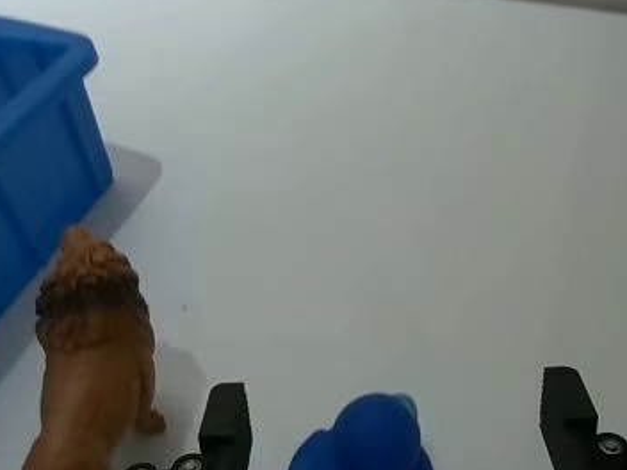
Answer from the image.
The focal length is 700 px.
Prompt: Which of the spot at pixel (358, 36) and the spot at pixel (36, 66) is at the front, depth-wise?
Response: The spot at pixel (36, 66)

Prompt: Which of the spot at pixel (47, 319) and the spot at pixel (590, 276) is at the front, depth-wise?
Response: The spot at pixel (47, 319)

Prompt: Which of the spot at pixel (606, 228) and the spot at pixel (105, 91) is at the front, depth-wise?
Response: The spot at pixel (606, 228)

